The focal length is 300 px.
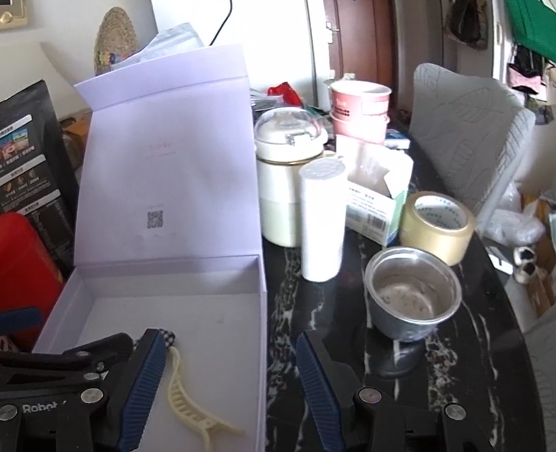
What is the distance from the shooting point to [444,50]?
218.2 centimetres

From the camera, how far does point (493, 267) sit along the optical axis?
13.46 inches

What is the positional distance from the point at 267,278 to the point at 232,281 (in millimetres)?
50

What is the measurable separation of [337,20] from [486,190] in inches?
138.03

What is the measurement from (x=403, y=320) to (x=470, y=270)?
0.613 feet

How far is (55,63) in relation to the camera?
45.2cm

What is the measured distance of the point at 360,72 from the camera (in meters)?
3.307

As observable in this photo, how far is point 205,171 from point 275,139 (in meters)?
0.082

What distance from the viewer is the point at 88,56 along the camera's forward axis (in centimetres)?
56.0

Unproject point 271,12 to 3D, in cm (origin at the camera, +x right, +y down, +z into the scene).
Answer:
(0.7, -61.1, 71.5)

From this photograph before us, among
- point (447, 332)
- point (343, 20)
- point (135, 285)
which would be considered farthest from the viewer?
point (343, 20)

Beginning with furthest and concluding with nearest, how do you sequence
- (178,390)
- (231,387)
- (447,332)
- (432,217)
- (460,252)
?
(432,217), (460,252), (447,332), (231,387), (178,390)

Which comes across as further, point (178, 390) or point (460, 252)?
point (460, 252)

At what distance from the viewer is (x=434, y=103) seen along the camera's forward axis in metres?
0.625

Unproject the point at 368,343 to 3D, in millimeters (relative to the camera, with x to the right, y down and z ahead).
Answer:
(91, 112, 273)

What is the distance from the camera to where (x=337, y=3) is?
2.830 meters

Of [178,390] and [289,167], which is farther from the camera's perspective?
[289,167]

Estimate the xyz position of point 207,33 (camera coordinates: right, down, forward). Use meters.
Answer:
(-0.182, -0.573, 0.749)

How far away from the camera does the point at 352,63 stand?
10.700 feet

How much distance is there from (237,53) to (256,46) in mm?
560

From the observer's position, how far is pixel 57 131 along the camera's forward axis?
0.273 meters

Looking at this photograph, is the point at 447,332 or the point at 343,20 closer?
the point at 447,332

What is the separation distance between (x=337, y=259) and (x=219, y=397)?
192mm
